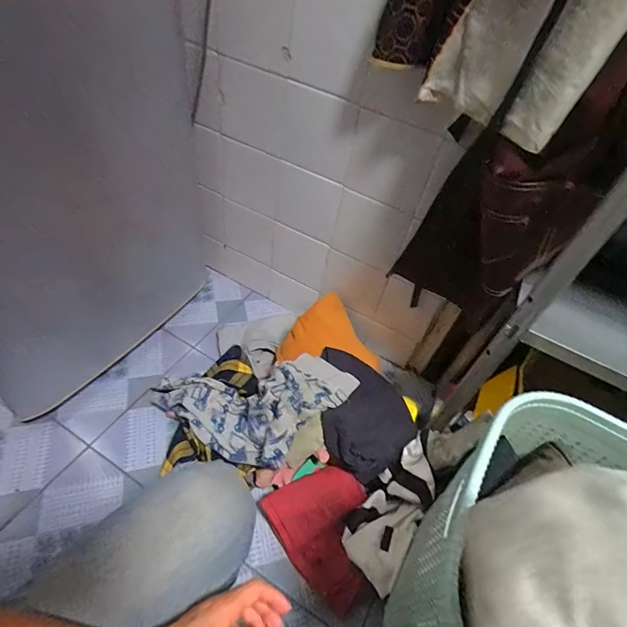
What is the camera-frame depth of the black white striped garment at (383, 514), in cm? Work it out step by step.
Edge pixels: (428, 431), (361, 572)
Actual size across the view ≈ 27.3 cm
Size in pixels = √((428 - 361)² + (572 - 431)²) = 156 px
Focal length ≈ 380 px
Depth = focal length · actual size / size in pixels = 380 · 27.3 / 156 = 66.5 cm
